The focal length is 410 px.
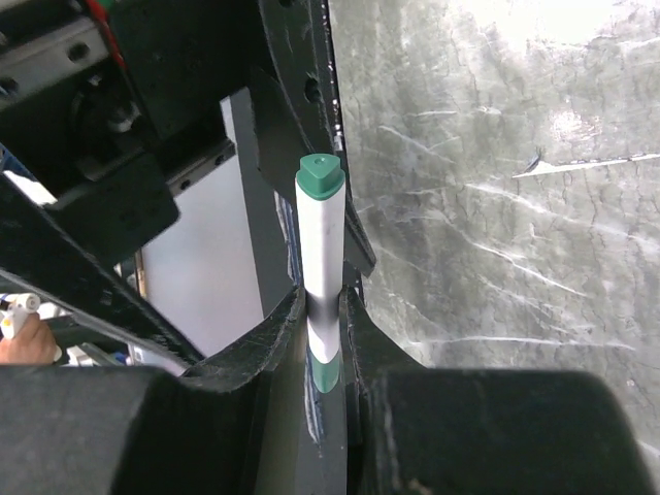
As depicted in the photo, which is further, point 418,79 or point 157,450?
point 418,79

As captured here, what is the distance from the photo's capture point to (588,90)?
16.2 centimetres

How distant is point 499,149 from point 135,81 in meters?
0.15

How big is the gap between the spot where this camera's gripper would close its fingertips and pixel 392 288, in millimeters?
110

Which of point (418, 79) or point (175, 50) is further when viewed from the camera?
point (418, 79)

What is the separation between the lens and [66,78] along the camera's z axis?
0.390 ft

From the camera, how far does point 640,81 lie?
0.491 ft

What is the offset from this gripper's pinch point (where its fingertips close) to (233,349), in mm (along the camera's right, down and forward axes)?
(-18, 4, -60)

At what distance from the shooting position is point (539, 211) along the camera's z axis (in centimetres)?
18.3

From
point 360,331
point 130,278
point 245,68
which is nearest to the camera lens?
point 360,331

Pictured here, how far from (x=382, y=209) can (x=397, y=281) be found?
0.04 meters

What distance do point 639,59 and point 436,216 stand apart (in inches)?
4.21

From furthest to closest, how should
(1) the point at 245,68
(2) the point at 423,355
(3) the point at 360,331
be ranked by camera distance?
(2) the point at 423,355
(1) the point at 245,68
(3) the point at 360,331

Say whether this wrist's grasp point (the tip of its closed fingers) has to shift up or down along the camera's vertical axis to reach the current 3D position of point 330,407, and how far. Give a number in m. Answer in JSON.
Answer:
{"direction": "down", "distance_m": 0.107}

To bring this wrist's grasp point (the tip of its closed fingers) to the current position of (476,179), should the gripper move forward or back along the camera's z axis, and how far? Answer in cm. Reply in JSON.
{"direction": "forward", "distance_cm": 5.2}

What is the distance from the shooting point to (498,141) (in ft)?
0.63

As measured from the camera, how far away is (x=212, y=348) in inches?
17.41

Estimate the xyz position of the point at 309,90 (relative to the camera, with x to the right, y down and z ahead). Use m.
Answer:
(-0.010, -0.057, 0.148)

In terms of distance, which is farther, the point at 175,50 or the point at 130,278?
the point at 130,278

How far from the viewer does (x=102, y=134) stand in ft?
0.46

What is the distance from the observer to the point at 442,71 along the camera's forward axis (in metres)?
0.21

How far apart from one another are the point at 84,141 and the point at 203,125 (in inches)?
2.36

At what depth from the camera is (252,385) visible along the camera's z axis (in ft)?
0.20

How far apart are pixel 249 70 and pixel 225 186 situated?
230 millimetres

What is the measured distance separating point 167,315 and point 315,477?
29.5cm

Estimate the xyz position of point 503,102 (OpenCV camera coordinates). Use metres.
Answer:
(0.077, -0.066, 0.186)

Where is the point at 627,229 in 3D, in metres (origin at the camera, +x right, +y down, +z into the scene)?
(0.116, -0.006, 0.160)
